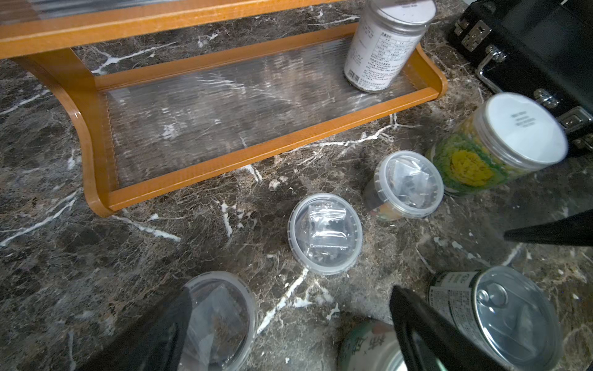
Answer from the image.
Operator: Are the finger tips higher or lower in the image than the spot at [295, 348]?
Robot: higher
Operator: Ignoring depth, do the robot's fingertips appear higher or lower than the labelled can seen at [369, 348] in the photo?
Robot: higher
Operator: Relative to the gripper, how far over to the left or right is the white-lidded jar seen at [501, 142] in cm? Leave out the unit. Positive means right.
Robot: 20.9
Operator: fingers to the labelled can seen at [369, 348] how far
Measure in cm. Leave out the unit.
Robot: 12.4
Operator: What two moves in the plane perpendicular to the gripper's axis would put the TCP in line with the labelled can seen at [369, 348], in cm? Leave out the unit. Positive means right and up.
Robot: 6.3, -10.2
